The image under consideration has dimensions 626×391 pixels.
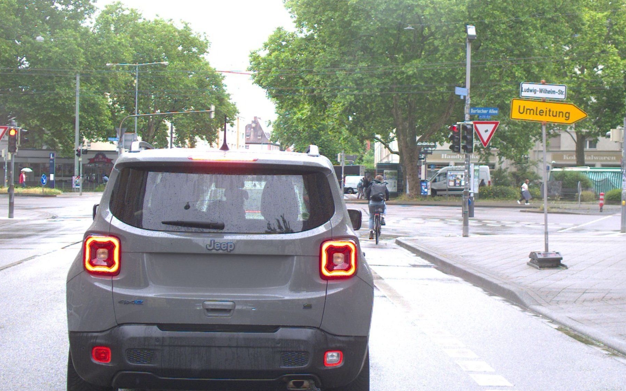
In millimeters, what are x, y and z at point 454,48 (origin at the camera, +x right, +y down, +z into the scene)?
(8573, -8847, 71817)

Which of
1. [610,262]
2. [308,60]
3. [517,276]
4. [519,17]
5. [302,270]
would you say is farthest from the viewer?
[308,60]

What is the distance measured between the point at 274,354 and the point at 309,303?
33 centimetres

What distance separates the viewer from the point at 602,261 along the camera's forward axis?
19858 millimetres

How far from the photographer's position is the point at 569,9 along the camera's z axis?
76.4 meters

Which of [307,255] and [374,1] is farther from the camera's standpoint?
[374,1]

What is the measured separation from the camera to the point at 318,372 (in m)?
6.46

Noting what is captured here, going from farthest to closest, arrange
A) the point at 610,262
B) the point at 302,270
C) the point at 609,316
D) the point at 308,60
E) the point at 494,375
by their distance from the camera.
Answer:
the point at 308,60 > the point at 610,262 > the point at 609,316 > the point at 494,375 > the point at 302,270

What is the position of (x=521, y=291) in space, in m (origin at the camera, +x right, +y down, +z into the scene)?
(2.73, 1.25, 15.49)

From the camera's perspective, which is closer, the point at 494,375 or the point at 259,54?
the point at 494,375

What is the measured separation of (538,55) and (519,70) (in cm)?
511

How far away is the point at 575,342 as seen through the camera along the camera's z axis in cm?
1136

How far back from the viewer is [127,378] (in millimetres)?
6398

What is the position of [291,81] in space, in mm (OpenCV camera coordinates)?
(-1361, -7344, 77022)

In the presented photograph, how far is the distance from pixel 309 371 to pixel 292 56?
70.7 metres

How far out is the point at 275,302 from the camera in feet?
21.0

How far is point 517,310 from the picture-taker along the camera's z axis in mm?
14237

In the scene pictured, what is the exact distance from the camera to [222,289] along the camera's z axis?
6.47 metres

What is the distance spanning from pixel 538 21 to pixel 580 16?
13.4 ft

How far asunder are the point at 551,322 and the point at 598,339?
137 centimetres

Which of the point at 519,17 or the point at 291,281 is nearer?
the point at 291,281

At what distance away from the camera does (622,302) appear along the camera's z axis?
47.2ft

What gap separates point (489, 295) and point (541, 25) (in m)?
59.5
